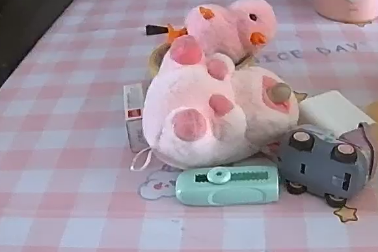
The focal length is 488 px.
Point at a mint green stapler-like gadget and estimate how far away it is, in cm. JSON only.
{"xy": [227, 186], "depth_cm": 31.4}
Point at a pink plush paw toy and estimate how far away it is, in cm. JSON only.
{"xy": [214, 112], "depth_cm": 31.0}
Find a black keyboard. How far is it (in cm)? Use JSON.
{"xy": [21, 14], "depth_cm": 57.1}
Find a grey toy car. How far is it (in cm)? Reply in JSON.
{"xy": [325, 165], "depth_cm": 29.8}
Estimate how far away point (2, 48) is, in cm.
53.1
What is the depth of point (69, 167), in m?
0.369
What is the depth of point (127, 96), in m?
0.381
